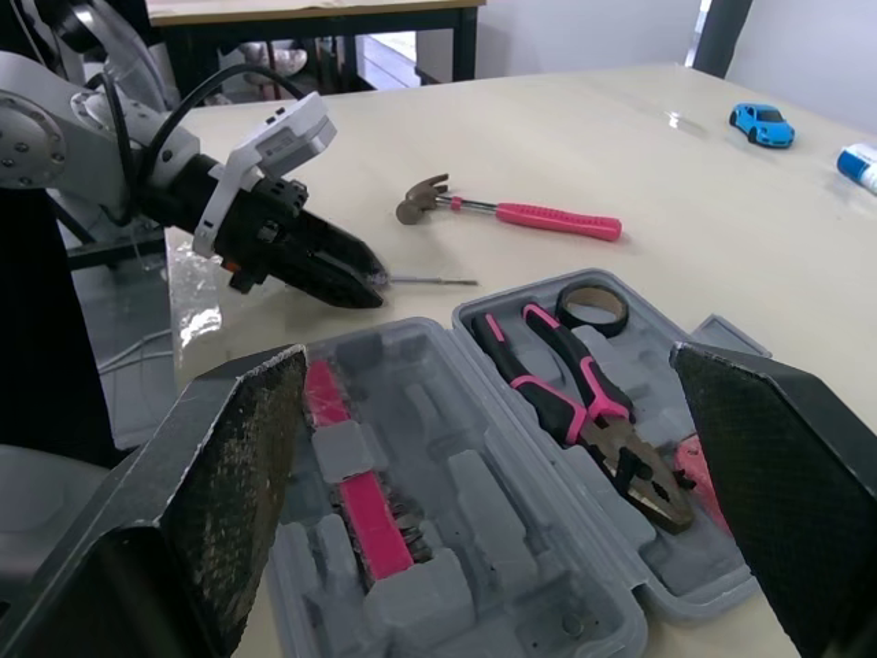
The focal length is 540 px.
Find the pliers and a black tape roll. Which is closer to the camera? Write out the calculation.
Pliers: at (598, 424), depth ≈ 26.1 cm
Black tape roll: at (595, 295), depth ≈ 34.3 cm
Comparison: 26.1 < 34.3
Answer: pliers
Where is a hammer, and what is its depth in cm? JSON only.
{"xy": [428, 195], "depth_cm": 45.2}
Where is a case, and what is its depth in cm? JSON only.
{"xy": [546, 568], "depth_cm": 20.9}
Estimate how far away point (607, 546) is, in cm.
20.7
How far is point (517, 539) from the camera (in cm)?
21.4
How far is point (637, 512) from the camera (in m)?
0.219
